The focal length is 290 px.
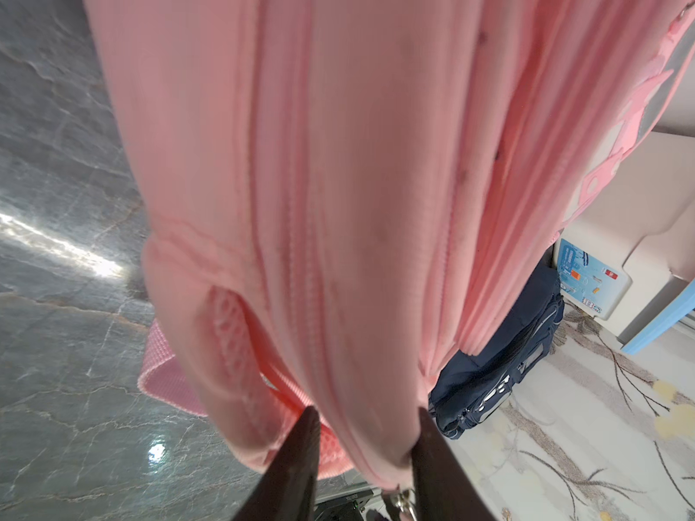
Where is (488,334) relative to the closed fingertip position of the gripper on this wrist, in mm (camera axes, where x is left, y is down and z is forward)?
(-51, -23, 16)

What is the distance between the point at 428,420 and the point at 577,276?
1.896 ft

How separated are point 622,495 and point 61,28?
966mm

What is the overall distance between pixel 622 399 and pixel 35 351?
3.121 feet

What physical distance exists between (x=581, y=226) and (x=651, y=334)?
196mm

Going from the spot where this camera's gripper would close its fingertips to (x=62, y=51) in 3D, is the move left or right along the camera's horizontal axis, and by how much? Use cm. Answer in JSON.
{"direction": "left", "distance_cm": 9.1}

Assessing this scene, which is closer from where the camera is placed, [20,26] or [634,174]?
[20,26]

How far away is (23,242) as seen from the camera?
0.362ft

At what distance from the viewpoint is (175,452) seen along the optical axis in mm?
215

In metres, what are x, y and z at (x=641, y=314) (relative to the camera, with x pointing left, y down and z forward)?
(-0.462, 0.080, 0.438)

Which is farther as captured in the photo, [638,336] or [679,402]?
[679,402]

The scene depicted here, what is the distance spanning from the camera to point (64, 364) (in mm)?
140

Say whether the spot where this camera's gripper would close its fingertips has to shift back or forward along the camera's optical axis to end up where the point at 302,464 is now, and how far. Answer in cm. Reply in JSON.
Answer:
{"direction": "back", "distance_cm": 2.1}

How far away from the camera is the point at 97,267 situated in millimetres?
127

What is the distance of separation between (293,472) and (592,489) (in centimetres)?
86.5

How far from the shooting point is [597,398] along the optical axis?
66.2 cm

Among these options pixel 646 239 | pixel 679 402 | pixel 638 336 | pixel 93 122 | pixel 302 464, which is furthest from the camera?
pixel 679 402

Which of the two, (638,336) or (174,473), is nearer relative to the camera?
(174,473)

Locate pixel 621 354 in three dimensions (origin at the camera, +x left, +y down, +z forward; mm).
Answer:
(-660, 211, 675)

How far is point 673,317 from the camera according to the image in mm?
369

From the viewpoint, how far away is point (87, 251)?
122 millimetres

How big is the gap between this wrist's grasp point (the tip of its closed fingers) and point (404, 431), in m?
0.023

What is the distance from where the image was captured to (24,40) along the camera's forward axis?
0.087m

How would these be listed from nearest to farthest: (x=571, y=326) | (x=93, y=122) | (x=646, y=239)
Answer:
(x=93, y=122) < (x=646, y=239) < (x=571, y=326)

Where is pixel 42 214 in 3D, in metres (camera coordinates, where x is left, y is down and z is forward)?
(0.109, -0.015, 0.109)

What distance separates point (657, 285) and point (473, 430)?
553 mm

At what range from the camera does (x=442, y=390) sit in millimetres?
498
